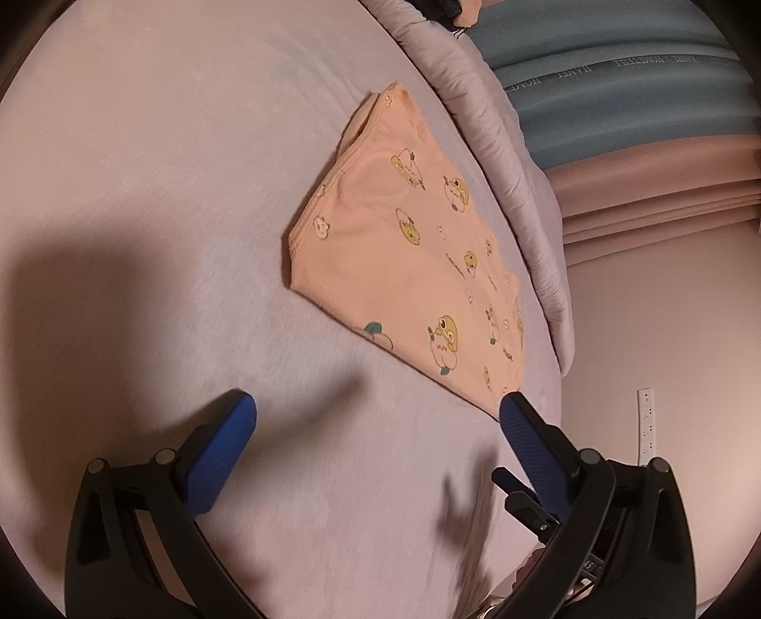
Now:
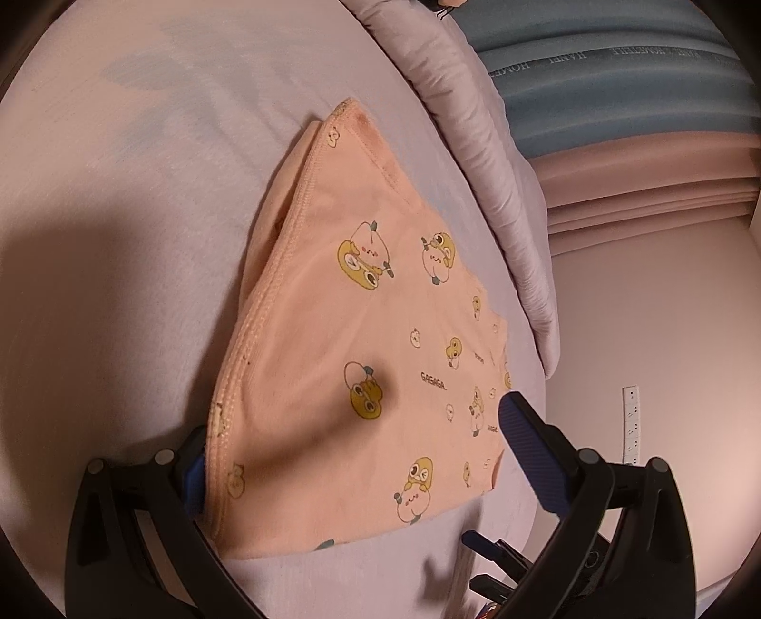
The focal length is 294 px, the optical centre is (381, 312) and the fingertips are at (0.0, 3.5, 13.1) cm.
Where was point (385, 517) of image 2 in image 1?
[422, 345]
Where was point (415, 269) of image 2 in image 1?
[439, 193]
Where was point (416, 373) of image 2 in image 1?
[442, 251]
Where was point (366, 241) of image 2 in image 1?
[408, 163]
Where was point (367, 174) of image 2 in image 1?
[406, 128]
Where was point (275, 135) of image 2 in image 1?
[352, 96]
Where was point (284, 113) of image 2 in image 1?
[355, 86]
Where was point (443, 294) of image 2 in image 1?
[460, 218]
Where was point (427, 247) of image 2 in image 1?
[448, 183]
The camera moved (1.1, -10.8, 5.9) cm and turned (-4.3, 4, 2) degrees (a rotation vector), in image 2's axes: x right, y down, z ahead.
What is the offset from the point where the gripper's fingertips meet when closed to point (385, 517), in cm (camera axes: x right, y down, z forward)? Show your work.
Match in image 1: (422, 345)
Lens distortion: too large to triangulate
Depth by eye ≈ 13.3 cm
Right of the camera ≈ 0.2 cm
Down from the camera ≈ 11.3 cm
Offset = (right, down, depth) − fingertips = (0.2, 11.3, 13.3) − (0.0, 3.5, 13.1) = (0.2, 7.8, 0.2) cm
Is that point where the fingertips would close? no
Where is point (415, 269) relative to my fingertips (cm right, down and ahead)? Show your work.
Match in image 1: (439, 193)
Lens distortion: too large to triangulate
Depth by eye ≈ 19.7 cm
Right of the camera = (x − centre x) × depth / focal length = (415 − 381) × 19.7 / 294 = 2.3 cm
Down from the camera = (y − centre y) × depth / focal length = (269 − 312) × 19.7 / 294 = -2.9 cm
Offset = (right, down, depth) − fingertips = (2.3, -2.9, 19.7) − (0.0, 3.5, 13.1) = (2.3, -6.4, 6.6) cm
Is that point where the fingertips would close? no
